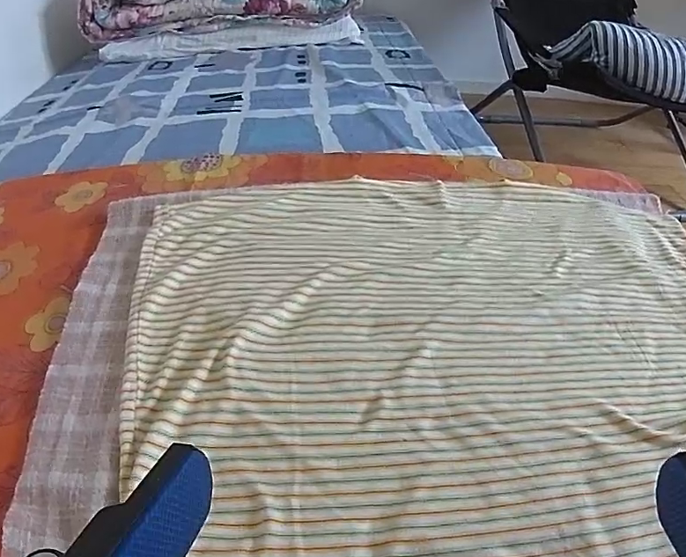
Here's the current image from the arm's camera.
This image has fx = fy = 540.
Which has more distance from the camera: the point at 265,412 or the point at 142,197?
The point at 142,197
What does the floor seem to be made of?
Wood or wood-look laminate
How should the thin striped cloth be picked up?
Pinch an edge or corner and lift gently
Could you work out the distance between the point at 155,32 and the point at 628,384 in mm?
1310 millimeters
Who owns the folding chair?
The photo doesn't show who owns the chair, so I can't tell.
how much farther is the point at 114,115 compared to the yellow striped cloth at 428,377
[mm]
520 millimeters
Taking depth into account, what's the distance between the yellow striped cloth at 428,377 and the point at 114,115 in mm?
796 millimeters
